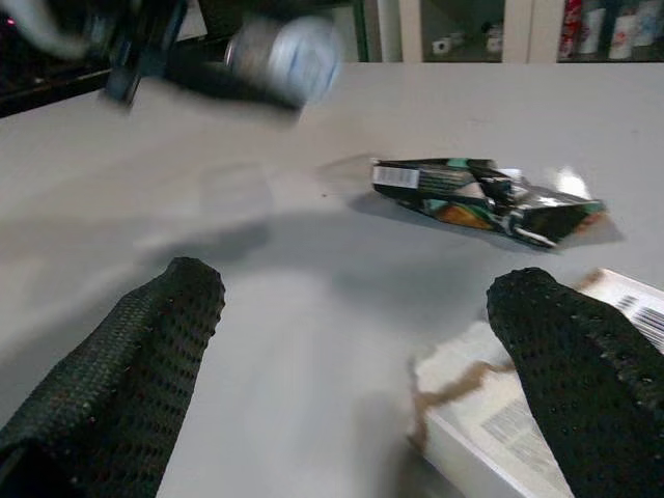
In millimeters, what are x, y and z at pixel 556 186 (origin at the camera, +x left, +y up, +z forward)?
(-135, 35, 245)

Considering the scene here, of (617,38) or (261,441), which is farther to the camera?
(617,38)

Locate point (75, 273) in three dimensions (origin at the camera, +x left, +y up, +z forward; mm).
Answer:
(163, -18, 264)

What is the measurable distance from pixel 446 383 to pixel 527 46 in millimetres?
998

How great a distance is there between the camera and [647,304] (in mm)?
154

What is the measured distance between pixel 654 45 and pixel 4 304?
110.1cm

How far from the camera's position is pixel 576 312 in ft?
0.24

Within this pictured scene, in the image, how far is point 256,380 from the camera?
165 mm

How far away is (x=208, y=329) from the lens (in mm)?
94

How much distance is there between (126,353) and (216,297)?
0.04 meters

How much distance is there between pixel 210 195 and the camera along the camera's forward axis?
1.086 ft

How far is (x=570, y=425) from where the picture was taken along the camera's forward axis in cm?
7.4

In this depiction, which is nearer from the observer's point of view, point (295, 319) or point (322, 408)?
point (322, 408)

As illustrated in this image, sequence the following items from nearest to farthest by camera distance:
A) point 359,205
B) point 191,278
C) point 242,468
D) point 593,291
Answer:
point 191,278, point 242,468, point 593,291, point 359,205

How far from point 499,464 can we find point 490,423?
0.01 m

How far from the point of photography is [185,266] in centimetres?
8.9

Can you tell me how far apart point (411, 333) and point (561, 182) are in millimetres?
151

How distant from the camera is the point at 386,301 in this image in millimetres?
189

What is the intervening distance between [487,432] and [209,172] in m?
0.32

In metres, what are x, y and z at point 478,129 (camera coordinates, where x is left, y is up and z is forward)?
(-0.125, 0.098, 0.350)

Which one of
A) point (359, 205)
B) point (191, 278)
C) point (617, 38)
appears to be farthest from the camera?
point (617, 38)

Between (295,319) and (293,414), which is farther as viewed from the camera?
(295,319)

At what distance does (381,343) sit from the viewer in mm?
167
